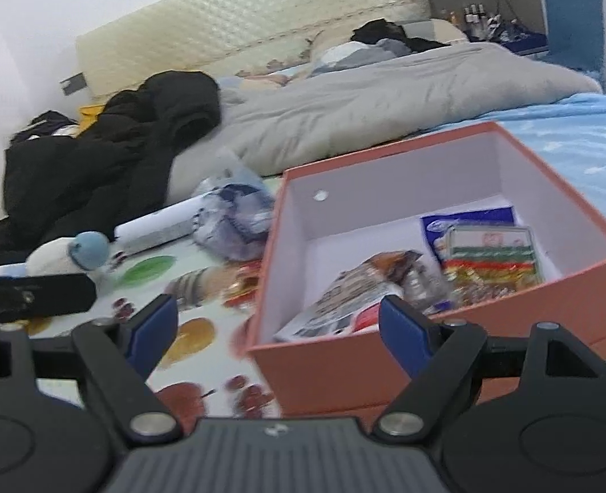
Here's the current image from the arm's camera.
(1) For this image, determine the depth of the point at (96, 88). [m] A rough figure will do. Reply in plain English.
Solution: The z-distance from the camera to the point at (96, 88) is 1.9 metres.
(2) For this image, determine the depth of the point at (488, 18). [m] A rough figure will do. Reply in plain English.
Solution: The z-distance from the camera to the point at (488, 18) is 1.8 metres.
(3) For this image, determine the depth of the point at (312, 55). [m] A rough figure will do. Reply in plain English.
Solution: The z-distance from the camera to the point at (312, 55) is 1.7 metres.
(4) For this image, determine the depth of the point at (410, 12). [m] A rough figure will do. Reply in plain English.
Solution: The z-distance from the camera to the point at (410, 12) is 1.8 metres.
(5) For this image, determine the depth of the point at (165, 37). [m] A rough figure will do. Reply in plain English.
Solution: The z-distance from the camera to the point at (165, 37) is 1.8 metres.
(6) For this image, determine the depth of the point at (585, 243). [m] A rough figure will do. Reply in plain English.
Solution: The z-distance from the camera to the point at (585, 243) is 0.3 metres.
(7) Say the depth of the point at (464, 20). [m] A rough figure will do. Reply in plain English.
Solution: The camera sees the point at (464, 20) at a depth of 1.8 metres.
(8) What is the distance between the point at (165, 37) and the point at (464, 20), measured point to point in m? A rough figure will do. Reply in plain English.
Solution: The point at (165, 37) and the point at (464, 20) sit about 1.5 metres from each other.
